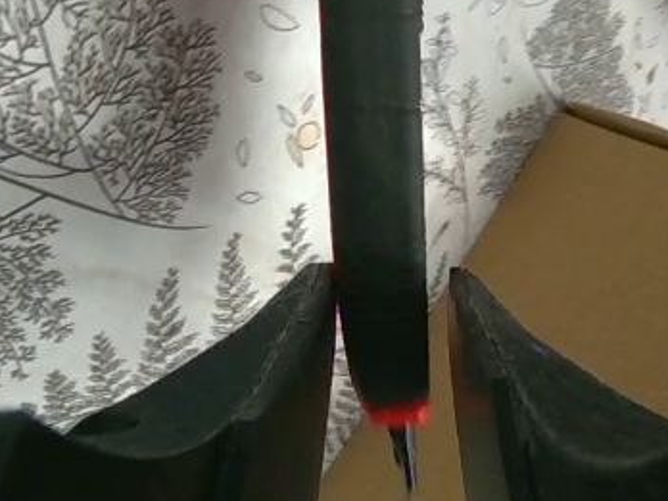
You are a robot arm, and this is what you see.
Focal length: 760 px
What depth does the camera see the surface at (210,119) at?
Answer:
About 17 cm.
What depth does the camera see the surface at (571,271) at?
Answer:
About 24 cm.
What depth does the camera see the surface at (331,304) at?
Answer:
About 13 cm.
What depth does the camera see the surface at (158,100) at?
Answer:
About 16 cm.
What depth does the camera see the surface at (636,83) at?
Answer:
About 29 cm.
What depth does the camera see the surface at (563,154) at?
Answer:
About 25 cm.
